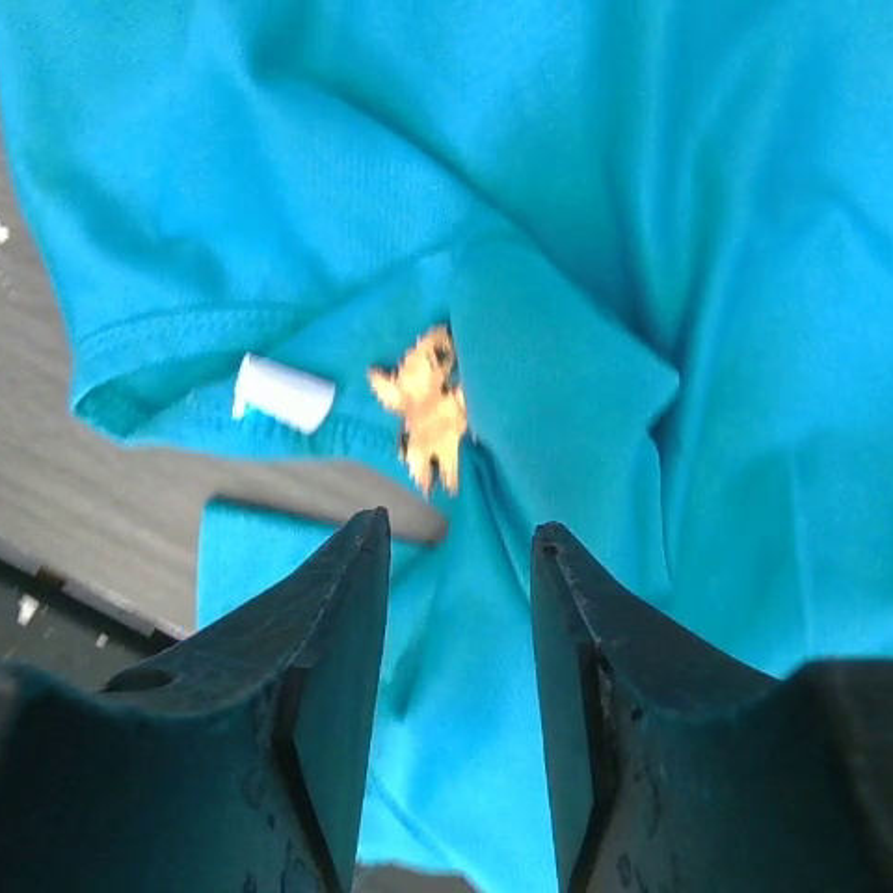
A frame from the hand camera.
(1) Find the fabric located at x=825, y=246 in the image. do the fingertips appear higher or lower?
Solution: Lower.
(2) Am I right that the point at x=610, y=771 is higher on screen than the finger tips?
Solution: No.
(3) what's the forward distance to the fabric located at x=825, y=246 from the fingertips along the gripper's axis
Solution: About 7.6 centimetres.
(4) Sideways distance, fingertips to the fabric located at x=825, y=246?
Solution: Right 8.7 centimetres.
